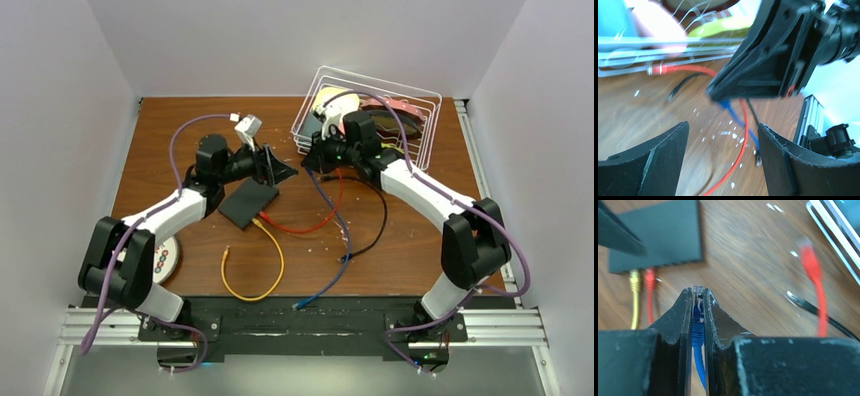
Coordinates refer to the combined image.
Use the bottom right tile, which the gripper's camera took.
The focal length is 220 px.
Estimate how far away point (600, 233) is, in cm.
16.2
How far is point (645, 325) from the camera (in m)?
0.345
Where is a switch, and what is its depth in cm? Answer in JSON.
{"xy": [660, 239], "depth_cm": 33.3}
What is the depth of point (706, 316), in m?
0.097
